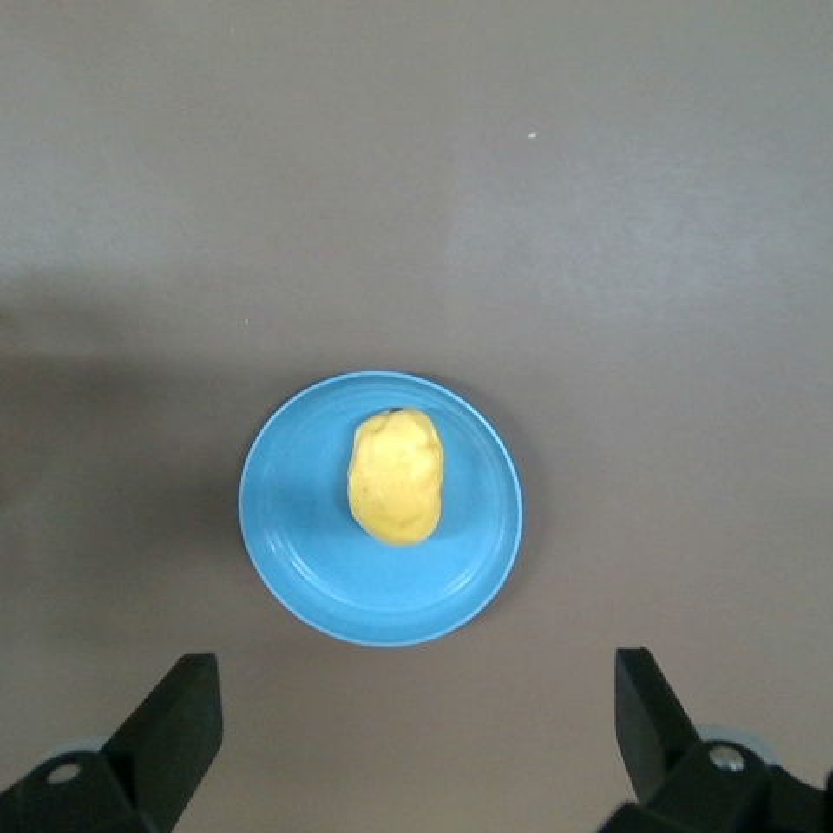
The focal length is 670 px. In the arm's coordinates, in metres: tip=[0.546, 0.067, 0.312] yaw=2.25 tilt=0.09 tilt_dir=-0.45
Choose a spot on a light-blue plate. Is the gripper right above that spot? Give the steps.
Light-blue plate: at (363, 590)
Going straight down, the gripper lands at: (476, 440)
Offset right in the image: about -0.084 m
Offset up in the image: about -0.113 m
Image right, in the arm's axes = (cos(yaw), sin(yaw)) = (cos(2.25), sin(2.25)) = (-0.628, 0.778)
Image up, in the arm's axes = (-sin(yaw), cos(yaw)) = (-0.778, -0.628)
Move = offset right * image right + offset up * image up = -0.084 * (-0.628, 0.778) + (-0.113) * (-0.778, -0.628) = (0.141, 0.006) m
New position = tip + move = (0.546, 0.067) + (0.141, 0.006) = (0.687, 0.073) m
Distance to move = sqrt(0.141^2 + 0.006^2) = 0.141 m
Lined up (within 0.02 m)? 0.141 >= 0.02, so no
